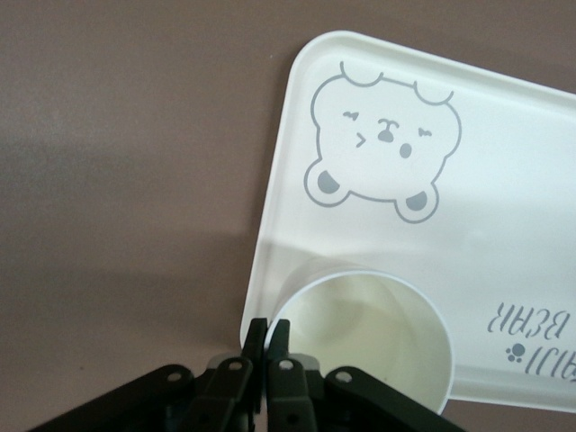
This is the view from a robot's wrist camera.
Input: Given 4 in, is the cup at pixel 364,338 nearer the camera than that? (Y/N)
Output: N
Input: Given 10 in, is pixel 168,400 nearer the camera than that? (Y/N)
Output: Y
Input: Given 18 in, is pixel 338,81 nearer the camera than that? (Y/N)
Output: Y
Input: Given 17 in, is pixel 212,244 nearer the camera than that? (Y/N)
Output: Y
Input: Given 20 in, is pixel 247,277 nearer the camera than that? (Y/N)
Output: Y
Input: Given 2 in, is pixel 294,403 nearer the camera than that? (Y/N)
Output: N
